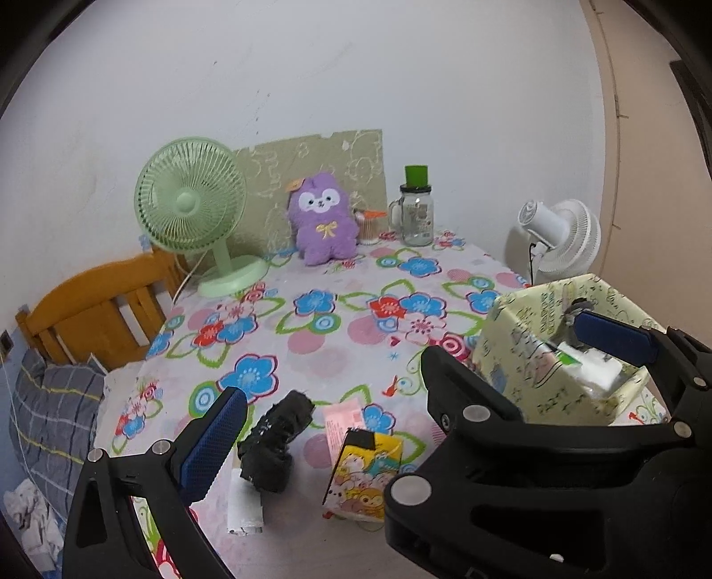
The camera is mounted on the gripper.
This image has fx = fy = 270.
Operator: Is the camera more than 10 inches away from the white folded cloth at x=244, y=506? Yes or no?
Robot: no
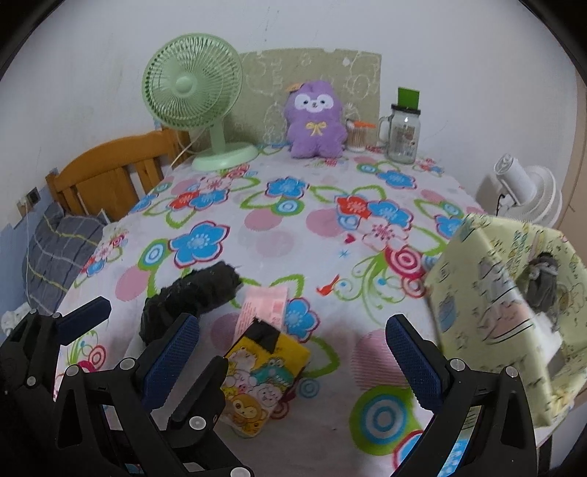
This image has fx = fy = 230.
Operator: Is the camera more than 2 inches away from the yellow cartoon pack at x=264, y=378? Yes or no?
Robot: yes
